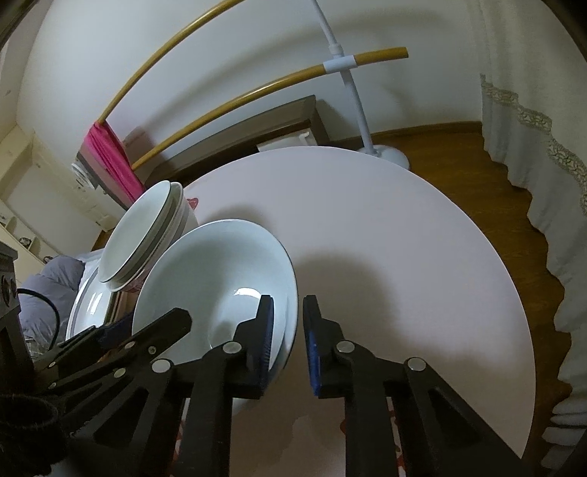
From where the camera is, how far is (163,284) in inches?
5.65

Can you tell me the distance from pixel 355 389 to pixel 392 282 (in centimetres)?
9.1

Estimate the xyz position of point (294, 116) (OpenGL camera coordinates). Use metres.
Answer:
(0.006, 0.592, -1.032)

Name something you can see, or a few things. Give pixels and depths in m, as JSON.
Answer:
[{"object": "round pale worktop", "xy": [405, 239], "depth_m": 0.146}]

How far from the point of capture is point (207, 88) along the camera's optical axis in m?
1.148

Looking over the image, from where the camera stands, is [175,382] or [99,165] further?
[99,165]

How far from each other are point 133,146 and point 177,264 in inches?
81.30

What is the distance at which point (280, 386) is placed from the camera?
4.92 inches

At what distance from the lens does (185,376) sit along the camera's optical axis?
0.062 m

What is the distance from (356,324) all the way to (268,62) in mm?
1338

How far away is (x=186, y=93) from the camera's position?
117.6 centimetres

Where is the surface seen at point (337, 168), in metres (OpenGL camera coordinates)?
(0.042, 0.067, -0.214)

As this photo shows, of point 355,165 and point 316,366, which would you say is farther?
point 355,165

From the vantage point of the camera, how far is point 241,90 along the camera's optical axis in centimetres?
115.4

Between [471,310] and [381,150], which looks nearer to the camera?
[471,310]

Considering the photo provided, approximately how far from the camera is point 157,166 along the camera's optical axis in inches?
67.27

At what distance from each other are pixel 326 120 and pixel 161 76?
1.116m

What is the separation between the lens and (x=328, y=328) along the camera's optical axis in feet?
0.285
